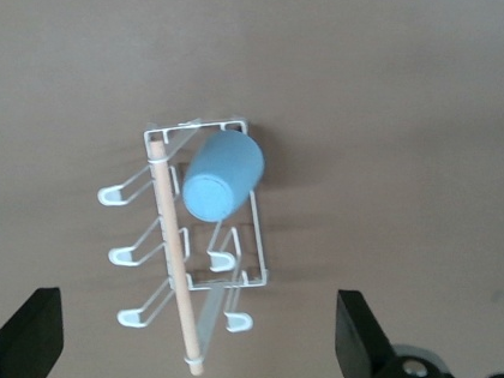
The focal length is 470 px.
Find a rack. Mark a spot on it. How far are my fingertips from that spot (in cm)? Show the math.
Where the fingertips would meet: pixel (199, 317), depth ≈ 16.4 cm
Rack: pixel (174, 238), depth ≈ 45.3 cm
Forward = object depth − fingertip depth = 45.3 − 16.4 = 28.9 cm
Right of the fingertips ≈ -4.2 cm
Down from the fingertips ≈ 3.2 cm
Total distance = √(forward² + right² + down²) = √(28.9² + (-4.2)² + 3.2²) = 29.4 cm
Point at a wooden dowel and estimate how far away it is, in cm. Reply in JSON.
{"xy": [165, 193], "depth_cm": 44.4}
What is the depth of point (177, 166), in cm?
62.1
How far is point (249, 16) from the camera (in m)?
0.568
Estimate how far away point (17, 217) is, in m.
0.672
